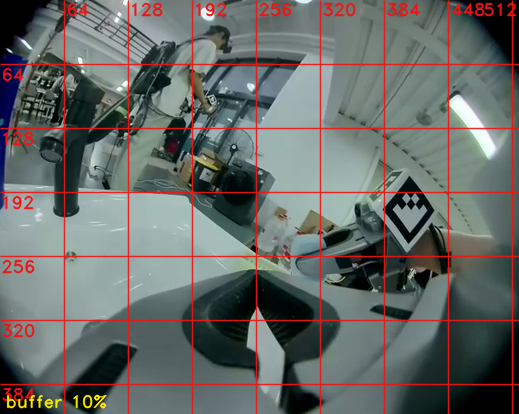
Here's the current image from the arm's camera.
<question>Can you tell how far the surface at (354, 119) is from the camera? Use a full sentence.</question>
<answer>The distance from the camera to the surface at (354, 119) is 6.1 feet.</answer>
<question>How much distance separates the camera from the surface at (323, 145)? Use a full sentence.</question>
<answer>Relative to the camera, the surface at (323, 145) sits at a depth of 7.0 feet.</answer>
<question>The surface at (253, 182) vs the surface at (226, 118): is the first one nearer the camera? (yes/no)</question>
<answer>yes</answer>
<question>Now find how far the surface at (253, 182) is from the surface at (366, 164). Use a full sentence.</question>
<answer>Going straight from the surface at (366, 164) to the surface at (253, 182) covers 6.8 feet.</answer>
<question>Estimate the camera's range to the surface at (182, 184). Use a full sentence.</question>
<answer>Measured from the camera, the surface at (182, 184) is 6.8 feet away.</answer>
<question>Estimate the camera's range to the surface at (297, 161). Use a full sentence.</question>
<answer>The depth of the surface at (297, 161) is 7.5 feet.</answer>
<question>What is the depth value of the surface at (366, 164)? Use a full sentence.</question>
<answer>As far as I can tell, the surface at (366, 164) is 6.3 feet from the camera.</answer>
